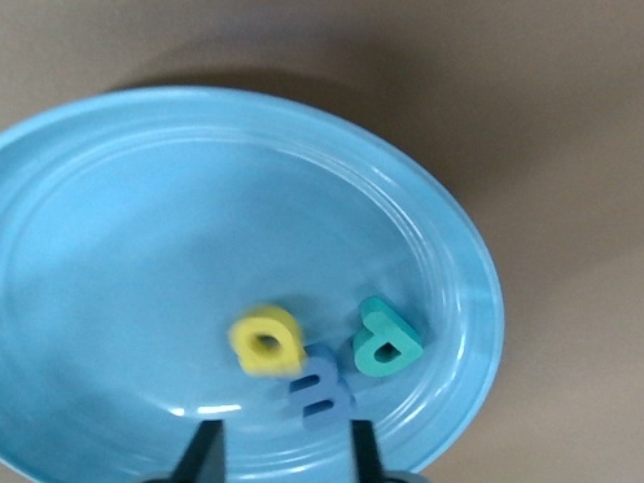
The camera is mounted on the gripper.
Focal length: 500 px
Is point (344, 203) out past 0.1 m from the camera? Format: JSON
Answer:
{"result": true}
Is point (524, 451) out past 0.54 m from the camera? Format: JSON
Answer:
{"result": false}
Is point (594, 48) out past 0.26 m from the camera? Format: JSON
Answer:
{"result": false}
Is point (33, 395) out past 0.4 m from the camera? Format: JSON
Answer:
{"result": false}
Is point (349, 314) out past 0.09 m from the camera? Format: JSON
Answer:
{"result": true}
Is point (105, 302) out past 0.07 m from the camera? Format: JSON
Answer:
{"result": true}
